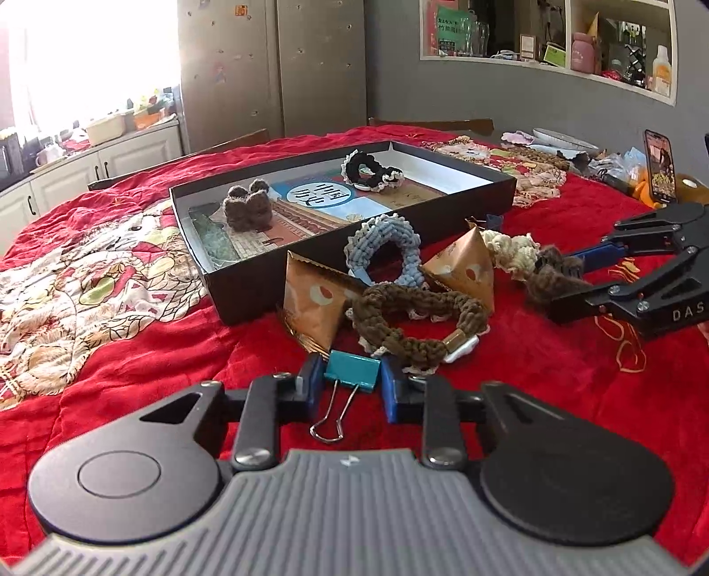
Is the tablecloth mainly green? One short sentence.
No, it is mainly red.
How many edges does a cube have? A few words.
Twelve edges
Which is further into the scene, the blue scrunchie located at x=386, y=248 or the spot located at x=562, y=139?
the spot located at x=562, y=139
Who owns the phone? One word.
Unknown
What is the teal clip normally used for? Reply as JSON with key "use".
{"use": "holding sheets of paper together"}
